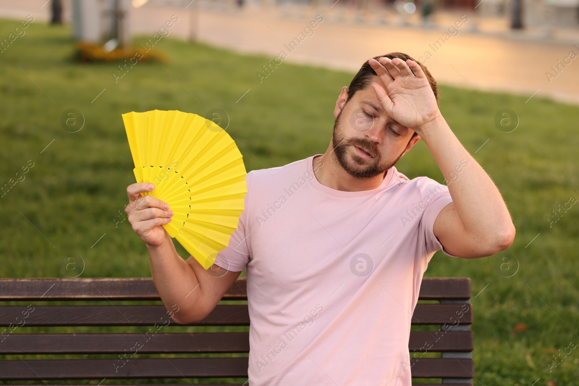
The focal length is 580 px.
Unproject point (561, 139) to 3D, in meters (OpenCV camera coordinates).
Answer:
(3.72, -0.74, 7.99)

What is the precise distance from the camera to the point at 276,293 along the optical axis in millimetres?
2094

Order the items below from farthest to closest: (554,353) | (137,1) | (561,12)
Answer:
(561,12) > (137,1) > (554,353)

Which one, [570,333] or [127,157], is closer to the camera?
[570,333]

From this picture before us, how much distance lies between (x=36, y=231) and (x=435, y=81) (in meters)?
3.74

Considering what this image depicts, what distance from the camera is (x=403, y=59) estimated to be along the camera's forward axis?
6.93ft

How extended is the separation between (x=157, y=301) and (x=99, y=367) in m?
1.77

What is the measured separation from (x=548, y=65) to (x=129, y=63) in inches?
402

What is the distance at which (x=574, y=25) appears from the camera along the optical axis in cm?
2417

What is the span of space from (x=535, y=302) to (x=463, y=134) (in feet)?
13.9

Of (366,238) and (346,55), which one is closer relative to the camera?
(366,238)

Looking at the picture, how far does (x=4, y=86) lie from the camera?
8.90m

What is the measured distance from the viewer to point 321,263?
207cm

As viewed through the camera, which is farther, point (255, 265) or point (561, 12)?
point (561, 12)

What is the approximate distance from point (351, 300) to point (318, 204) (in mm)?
369

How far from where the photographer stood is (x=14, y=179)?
18.1ft

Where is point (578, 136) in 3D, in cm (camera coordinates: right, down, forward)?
(402, -78, 812)

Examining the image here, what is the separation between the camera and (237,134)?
738cm

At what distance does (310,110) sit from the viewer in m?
9.11

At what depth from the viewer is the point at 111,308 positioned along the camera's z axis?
2426mm

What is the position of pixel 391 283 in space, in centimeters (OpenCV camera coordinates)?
(37, 33, 210)

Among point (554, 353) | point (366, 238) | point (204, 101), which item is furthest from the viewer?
point (204, 101)

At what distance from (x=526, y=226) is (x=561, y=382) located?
2.26 meters
